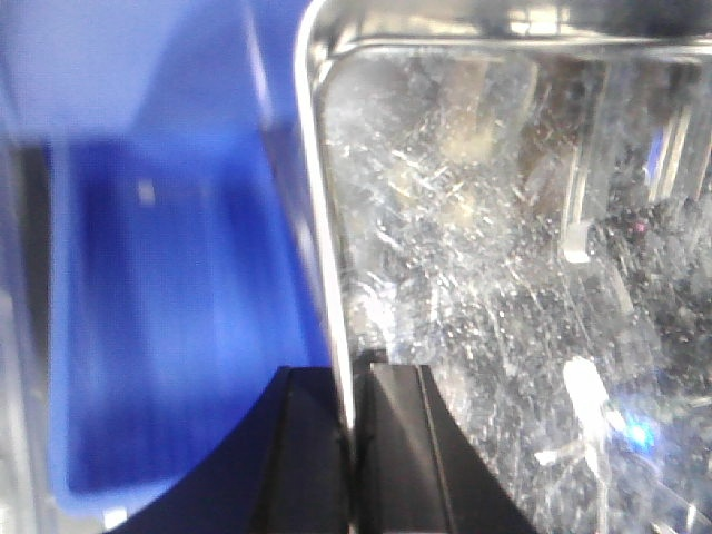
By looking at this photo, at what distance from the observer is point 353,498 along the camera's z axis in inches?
3.12

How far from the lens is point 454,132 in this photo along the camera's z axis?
0.18 meters

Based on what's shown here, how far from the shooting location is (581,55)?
0.661 ft

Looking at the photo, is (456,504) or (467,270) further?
(467,270)

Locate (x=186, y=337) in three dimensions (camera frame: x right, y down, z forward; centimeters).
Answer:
(-22.0, 13.5, 77.2)

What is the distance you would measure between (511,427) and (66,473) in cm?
47.5

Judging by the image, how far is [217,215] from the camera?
0.87 meters

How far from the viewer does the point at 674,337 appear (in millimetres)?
194

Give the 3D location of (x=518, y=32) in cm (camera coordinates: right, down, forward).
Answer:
(6.1, -7.3, 19.2)

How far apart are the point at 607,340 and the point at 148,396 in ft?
2.17

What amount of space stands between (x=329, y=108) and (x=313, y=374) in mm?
94

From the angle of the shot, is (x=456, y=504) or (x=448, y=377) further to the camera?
(x=448, y=377)

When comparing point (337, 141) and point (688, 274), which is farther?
point (688, 274)

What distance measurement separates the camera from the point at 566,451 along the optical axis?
0.535 feet

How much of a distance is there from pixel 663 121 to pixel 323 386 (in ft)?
0.60

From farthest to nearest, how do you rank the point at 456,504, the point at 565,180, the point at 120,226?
the point at 120,226, the point at 565,180, the point at 456,504

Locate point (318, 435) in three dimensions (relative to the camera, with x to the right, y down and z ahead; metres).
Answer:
(-0.004, 0.031, 0.089)

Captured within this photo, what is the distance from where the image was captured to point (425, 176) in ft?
0.56

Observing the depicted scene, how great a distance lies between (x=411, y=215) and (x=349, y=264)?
0.03m

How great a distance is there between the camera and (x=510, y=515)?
0.07 m

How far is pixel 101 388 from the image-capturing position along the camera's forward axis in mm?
706

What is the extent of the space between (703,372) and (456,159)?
0.12 meters

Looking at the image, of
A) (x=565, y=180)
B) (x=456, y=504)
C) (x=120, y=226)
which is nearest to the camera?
(x=456, y=504)
